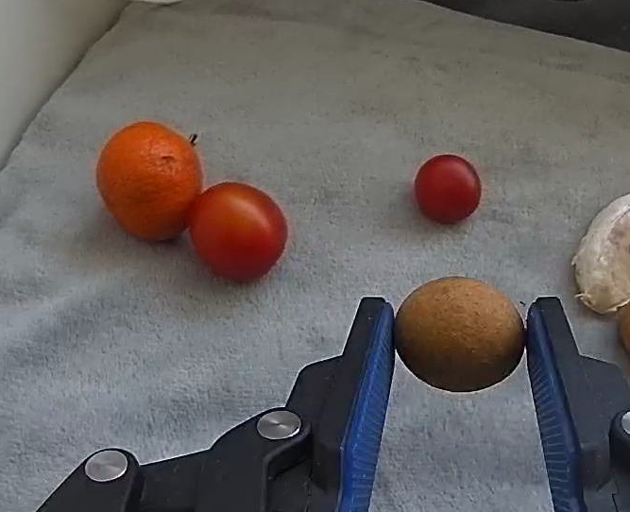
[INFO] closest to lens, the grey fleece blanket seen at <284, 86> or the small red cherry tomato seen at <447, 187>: The small red cherry tomato
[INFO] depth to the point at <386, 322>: 12 centimeters
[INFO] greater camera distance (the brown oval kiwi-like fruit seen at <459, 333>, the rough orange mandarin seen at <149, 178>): The rough orange mandarin
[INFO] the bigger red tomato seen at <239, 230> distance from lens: 19 centimeters
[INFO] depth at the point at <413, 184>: 23 centimeters
